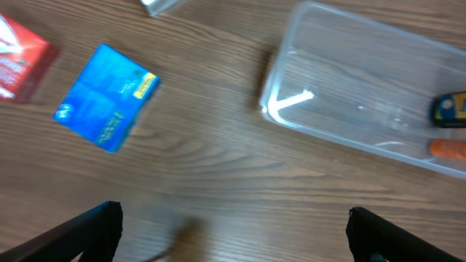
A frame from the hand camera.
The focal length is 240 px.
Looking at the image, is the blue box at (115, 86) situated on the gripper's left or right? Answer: left
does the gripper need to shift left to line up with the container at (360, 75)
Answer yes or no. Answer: no
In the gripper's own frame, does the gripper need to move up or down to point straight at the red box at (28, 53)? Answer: up
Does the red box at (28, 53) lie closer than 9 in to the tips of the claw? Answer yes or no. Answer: no
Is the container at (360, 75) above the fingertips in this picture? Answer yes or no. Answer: yes
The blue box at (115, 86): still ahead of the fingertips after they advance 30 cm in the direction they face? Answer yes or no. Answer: no
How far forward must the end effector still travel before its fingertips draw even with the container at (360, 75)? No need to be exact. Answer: about 28 cm
